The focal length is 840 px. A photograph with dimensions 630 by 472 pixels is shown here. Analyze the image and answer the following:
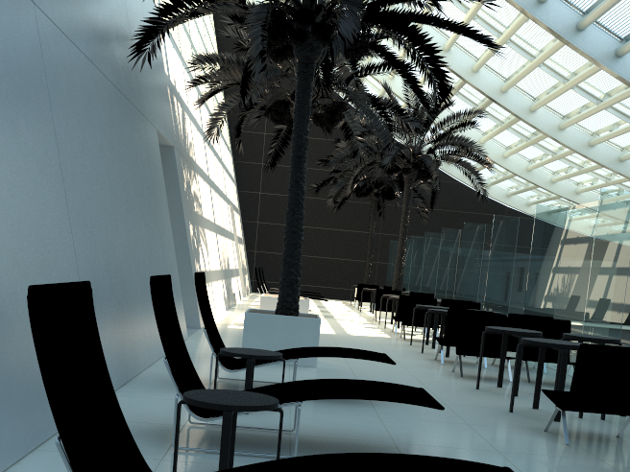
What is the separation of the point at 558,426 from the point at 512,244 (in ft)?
29.9

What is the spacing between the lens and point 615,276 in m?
11.0

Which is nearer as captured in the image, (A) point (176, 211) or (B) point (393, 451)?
(B) point (393, 451)

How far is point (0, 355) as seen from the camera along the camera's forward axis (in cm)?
488

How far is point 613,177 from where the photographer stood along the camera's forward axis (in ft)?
88.4

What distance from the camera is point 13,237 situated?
5.53 metres

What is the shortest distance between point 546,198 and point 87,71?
26897 mm

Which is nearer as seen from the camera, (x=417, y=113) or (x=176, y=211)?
(x=176, y=211)

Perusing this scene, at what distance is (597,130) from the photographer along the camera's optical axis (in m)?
23.6

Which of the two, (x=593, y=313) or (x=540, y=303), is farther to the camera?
(x=540, y=303)

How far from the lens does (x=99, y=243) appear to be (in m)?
8.02

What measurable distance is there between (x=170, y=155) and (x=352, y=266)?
21447 mm

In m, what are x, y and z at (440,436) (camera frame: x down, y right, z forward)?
(1.66, 1.04, 6.79)

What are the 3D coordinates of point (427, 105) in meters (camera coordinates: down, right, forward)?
(-1.91, 1.68, 12.87)

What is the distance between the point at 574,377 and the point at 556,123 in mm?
17896

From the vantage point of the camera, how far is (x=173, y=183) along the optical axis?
15.3m

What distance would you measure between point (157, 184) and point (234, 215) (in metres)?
18.9

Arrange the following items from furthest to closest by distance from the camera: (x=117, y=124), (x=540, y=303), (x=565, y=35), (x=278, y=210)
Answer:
(x=278, y=210) > (x=565, y=35) > (x=540, y=303) > (x=117, y=124)

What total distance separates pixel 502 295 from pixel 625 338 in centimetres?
588

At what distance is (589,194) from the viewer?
98.1 ft

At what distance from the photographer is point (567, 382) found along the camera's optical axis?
1177 cm

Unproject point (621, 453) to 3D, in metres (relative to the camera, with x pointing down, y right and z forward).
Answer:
(1.80, 2.55, 6.76)

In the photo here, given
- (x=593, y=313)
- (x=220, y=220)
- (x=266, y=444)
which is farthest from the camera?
(x=220, y=220)
